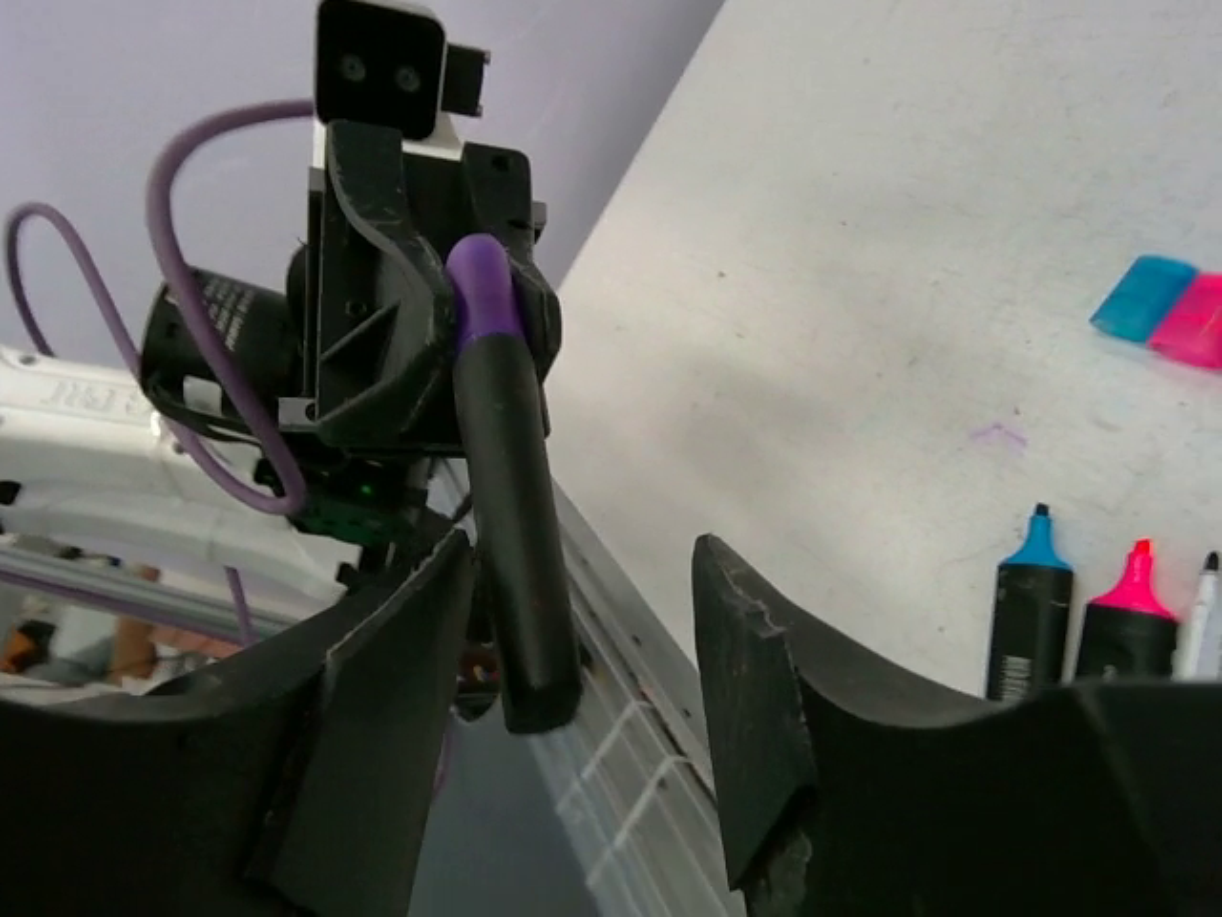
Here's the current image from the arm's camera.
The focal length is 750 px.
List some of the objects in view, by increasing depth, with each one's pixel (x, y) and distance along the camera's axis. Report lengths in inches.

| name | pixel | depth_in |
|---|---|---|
| pink highlighter | [1127, 631] | 9.8 |
| pink marker cap | [1133, 593] | 10.0 |
| blue highlighter | [1033, 595] | 10.9 |
| blue marker cap | [1037, 549] | 11.2 |
| blue marker cap | [1152, 285] | 11.4 |

